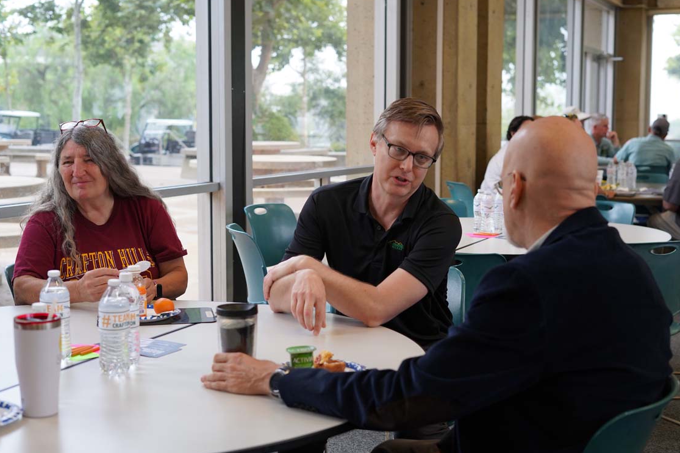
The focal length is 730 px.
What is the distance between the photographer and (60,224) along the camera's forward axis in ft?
8.13

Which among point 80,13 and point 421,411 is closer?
point 421,411

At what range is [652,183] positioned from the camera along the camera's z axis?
26.1ft

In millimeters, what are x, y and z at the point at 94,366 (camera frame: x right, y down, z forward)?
(-601, 342, 1773)

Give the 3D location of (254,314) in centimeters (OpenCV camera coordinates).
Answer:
(-20, 21, 169)

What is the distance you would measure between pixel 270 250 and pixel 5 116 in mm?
1498

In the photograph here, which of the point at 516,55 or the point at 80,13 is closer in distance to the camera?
the point at 80,13

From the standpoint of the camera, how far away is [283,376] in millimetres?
1531

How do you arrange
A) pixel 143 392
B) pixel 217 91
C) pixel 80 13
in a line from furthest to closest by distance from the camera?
pixel 217 91 → pixel 80 13 → pixel 143 392

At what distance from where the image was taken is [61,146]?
2609 mm

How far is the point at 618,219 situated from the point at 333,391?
3.99 m

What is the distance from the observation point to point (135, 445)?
1312 mm

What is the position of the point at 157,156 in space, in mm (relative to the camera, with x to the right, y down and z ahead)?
(-1105, -420, 4376)

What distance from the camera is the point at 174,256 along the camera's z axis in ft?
8.90

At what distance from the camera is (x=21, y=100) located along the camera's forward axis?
3.59 metres

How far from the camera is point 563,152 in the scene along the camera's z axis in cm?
139

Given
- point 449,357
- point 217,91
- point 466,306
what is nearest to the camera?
point 449,357

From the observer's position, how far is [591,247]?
1.33 m

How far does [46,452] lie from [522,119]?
5234 millimetres

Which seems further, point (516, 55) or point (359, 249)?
point (516, 55)

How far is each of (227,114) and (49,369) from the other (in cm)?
326

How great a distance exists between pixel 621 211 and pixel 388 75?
8.61ft

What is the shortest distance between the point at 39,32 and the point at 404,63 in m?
3.80
